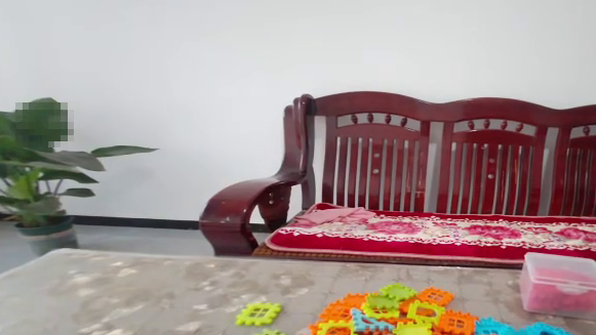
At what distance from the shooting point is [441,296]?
0.468 metres

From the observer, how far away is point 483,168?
122.9 centimetres

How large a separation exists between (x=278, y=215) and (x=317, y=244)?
0.337m

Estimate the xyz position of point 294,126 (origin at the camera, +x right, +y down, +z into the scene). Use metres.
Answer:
(-0.002, -0.218, 1.439)

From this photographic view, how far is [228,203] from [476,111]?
1032 mm

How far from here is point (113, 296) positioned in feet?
2.110

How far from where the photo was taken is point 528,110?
1154 millimetres

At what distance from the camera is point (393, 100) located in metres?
1.369

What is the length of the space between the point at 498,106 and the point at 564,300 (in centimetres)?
112.0

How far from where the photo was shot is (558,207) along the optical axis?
111.5 cm

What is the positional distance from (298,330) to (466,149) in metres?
1.138

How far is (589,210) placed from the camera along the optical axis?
1066 millimetres

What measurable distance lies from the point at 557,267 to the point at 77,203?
1960 mm

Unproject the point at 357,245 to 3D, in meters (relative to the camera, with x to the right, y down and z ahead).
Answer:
(0.163, 0.301, 0.933)

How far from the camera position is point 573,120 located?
1093 millimetres

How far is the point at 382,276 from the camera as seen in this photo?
0.570 metres

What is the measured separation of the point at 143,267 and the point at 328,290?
37.6 centimetres

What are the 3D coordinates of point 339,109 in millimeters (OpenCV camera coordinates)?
(174, -321, 1427)
